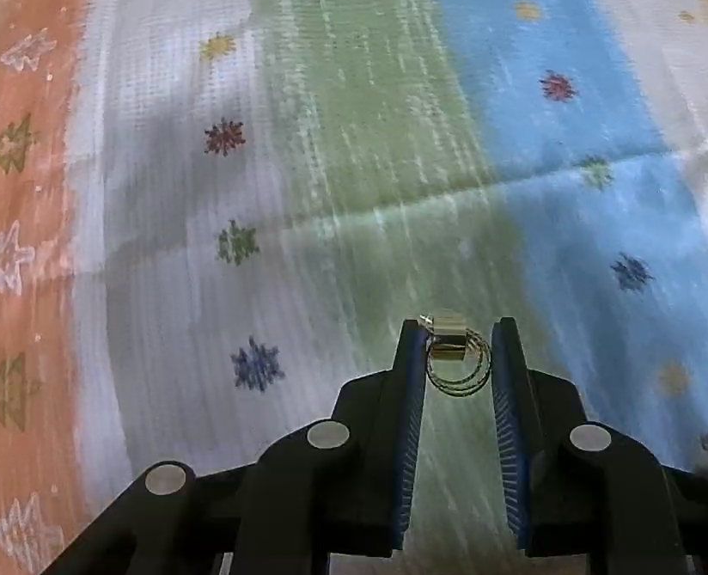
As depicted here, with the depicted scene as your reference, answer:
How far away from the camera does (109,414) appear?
218mm

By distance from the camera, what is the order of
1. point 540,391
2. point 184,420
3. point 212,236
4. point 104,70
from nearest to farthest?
point 540,391
point 184,420
point 212,236
point 104,70

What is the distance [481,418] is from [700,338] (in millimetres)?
127

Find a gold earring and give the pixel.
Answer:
(454, 357)

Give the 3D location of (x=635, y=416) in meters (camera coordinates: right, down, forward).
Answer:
(0.132, 0.067, 0.225)

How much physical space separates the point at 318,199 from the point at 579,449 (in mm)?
198

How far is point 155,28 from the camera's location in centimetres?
27.7

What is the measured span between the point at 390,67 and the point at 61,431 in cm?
25.4

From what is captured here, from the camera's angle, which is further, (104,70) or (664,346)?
(104,70)

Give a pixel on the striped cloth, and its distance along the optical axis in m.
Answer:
(361,90), 0.270 m

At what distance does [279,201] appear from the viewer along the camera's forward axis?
0.827ft

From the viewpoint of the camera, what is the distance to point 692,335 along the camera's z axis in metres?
0.23

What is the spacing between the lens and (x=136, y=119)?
0.26m

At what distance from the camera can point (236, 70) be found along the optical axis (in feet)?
0.89

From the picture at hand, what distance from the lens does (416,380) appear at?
10.5 centimetres

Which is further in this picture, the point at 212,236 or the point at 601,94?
the point at 601,94

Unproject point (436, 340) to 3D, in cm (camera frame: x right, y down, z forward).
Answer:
(2.0, 1.3, 12.5)

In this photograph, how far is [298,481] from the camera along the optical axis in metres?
0.07

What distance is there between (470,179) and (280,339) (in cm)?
12.2
